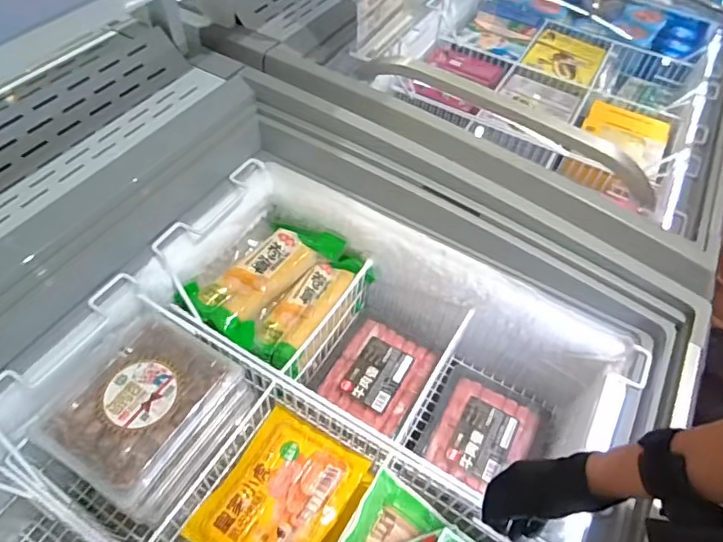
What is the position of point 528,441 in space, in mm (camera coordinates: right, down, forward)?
(266, 272, 792)

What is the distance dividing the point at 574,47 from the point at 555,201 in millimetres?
834

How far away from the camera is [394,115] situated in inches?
29.93

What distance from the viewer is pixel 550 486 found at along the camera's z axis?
1.575 ft

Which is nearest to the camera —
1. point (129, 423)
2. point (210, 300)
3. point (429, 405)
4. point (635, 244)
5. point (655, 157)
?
point (129, 423)

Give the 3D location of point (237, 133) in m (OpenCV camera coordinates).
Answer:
(-0.202, -0.224, 0.807)

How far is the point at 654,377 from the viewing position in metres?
0.629

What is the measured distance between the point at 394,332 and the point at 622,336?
37.0 cm

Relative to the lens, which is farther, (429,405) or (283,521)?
(429,405)

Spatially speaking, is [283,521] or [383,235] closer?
[283,521]

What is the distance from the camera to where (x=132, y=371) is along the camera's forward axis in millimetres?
661

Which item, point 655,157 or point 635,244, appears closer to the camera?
point 635,244

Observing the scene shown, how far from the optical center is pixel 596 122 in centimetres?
110.9

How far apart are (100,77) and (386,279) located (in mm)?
540

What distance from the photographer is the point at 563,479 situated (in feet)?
1.561

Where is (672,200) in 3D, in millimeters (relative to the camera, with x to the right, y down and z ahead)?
(527, -120, 839)

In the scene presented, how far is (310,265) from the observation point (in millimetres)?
848

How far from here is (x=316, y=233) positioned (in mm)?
881

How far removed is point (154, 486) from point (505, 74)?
1121 millimetres

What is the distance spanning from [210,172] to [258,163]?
0.079 metres

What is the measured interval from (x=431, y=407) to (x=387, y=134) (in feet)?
1.532

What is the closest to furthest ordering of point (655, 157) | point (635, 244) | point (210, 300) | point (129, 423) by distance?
point (129, 423) → point (635, 244) → point (210, 300) → point (655, 157)

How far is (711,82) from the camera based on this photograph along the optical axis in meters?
1.042
